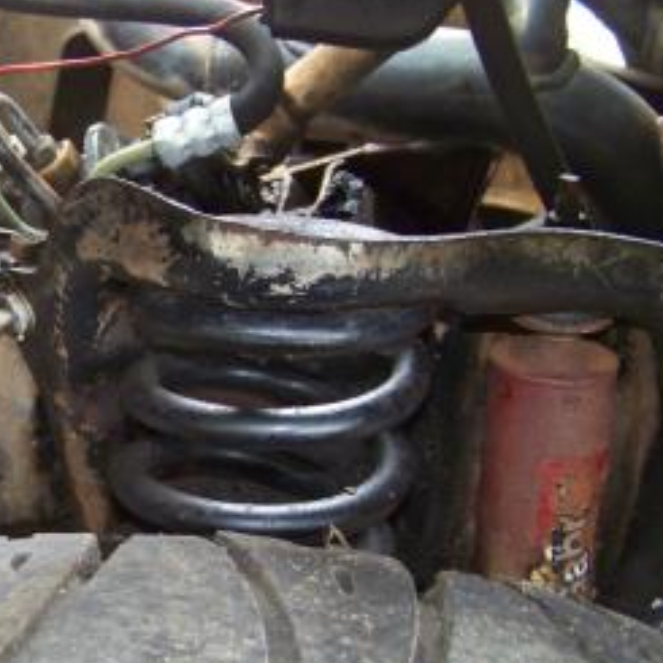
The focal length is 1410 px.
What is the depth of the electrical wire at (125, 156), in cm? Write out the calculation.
Opposite edges: (88, 177), (153, 145)
Physical size ≈ 3.6 cm
Apparent size = √((153 - 88)² + (177 - 145)²) = 72 px
Depth = focal length × physical size / apparent size = 1410 × 3.6 / 72 = 70.5 cm
